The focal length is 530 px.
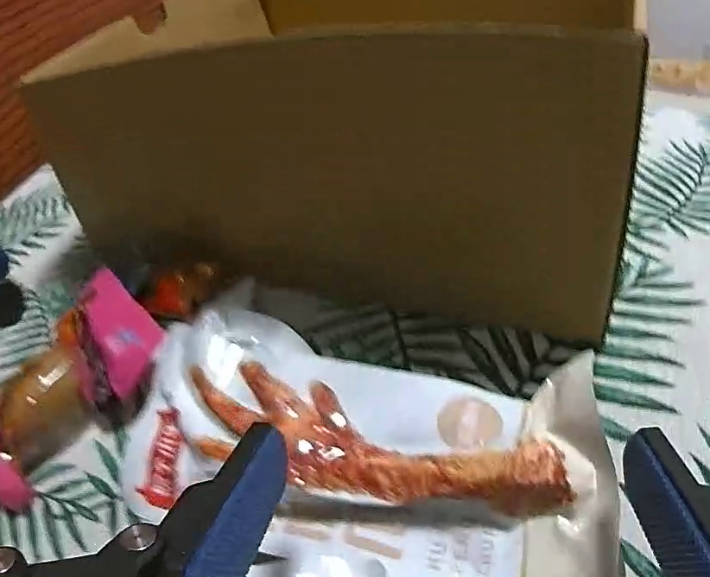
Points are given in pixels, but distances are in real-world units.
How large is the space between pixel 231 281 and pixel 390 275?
0.278 ft

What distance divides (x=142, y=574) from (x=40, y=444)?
0.166 meters

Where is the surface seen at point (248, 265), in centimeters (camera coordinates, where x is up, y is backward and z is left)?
(1.1, -25.3, 5.2)

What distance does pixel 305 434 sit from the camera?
159mm

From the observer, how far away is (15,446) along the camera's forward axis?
0.614 feet

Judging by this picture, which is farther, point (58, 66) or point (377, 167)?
point (58, 66)

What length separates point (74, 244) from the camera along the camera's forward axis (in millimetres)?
340

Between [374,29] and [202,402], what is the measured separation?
134mm

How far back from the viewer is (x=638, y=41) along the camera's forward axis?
0.111 m

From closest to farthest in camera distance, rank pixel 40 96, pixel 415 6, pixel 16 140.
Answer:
1. pixel 40 96
2. pixel 415 6
3. pixel 16 140

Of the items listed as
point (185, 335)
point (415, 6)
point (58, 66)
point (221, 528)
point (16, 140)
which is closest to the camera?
point (221, 528)

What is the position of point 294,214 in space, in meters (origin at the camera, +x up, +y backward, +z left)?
(0.029, -0.212, 0.025)

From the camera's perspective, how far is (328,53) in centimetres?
15.2

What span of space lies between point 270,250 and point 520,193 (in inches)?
4.66

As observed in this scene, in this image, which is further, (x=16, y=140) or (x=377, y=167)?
(x=16, y=140)

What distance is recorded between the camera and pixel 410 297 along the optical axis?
219 mm

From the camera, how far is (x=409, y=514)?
141mm

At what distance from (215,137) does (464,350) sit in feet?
0.425

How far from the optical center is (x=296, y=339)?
0.213 metres

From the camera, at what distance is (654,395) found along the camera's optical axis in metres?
0.170

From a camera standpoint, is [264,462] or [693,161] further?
[693,161]

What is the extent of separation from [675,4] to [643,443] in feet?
6.582

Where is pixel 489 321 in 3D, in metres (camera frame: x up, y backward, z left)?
(-0.014, -0.210, -0.054)
